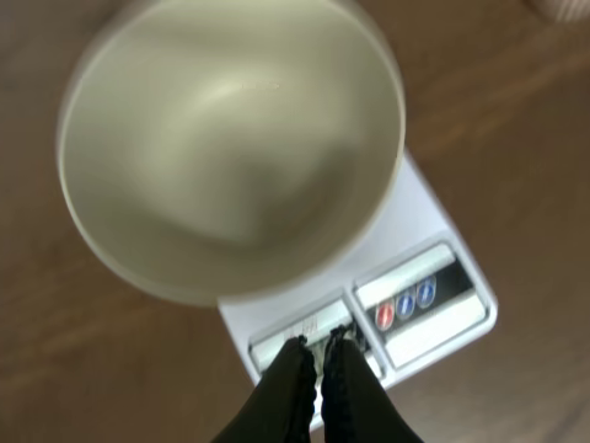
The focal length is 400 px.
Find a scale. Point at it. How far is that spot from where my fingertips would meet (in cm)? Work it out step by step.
Where the fingertips would meet: at (317, 363), depth: about 9.5 cm
Scale: at (401, 289), depth: about 24.3 cm
Ahead = object depth - fingertip depth = 24.3 - 9.5 = 14.8 cm
Right of the fingertips: about 4.9 cm
Down from the fingertips: about 0.7 cm
Straight-line distance = sqrt(ahead^2 + right^2 + down^2) = sqrt(14.8^2 + 4.9^2 + 0.7^2) = 15.6 cm
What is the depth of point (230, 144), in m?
0.252
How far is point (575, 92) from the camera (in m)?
0.284
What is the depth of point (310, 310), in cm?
24.3
